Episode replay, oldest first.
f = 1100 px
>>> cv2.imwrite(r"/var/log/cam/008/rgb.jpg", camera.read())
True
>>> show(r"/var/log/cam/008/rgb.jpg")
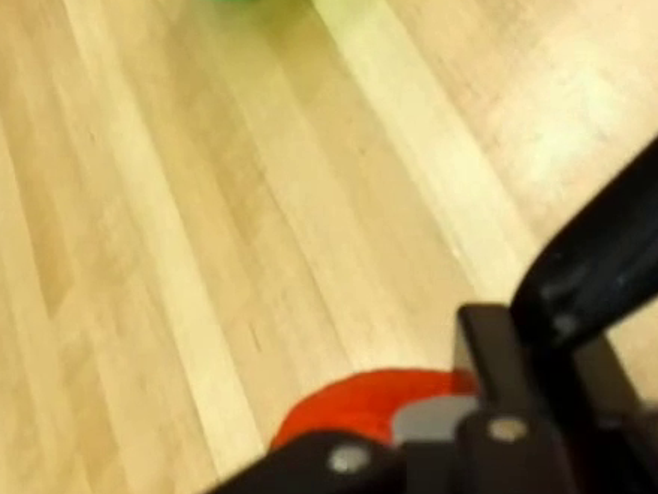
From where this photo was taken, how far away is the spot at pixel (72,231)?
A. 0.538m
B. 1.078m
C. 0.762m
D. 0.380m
A
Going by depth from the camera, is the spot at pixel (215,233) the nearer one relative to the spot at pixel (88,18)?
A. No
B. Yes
B
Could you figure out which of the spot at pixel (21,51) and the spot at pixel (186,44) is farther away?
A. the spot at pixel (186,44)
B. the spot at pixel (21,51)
B
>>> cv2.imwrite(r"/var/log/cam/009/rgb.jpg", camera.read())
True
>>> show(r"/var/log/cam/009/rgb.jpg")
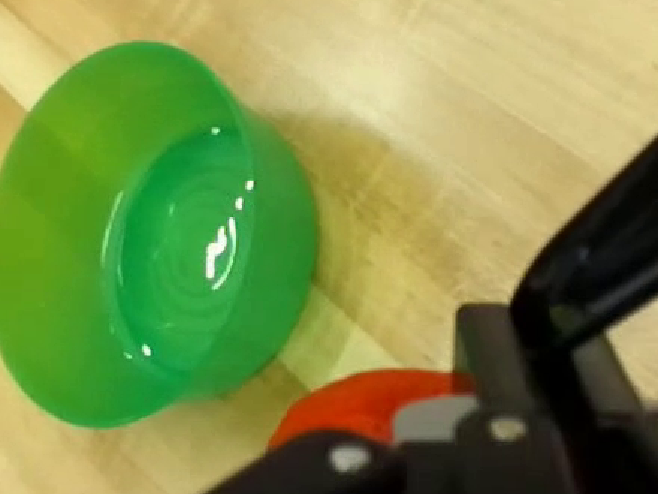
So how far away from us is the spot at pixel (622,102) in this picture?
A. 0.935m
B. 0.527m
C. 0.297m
C
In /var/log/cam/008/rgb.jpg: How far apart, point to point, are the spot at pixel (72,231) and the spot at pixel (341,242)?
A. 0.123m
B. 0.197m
B
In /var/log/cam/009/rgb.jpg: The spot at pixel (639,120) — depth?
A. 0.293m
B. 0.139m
A
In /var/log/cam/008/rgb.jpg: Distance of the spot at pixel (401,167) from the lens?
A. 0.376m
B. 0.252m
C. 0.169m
A
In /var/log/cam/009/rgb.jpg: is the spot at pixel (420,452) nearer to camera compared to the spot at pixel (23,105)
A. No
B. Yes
B
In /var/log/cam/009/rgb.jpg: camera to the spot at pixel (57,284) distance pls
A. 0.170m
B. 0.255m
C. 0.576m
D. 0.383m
D
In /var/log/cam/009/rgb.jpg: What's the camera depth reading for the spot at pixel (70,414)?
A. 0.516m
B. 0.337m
B
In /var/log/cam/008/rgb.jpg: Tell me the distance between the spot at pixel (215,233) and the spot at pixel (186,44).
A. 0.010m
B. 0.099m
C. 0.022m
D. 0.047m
B
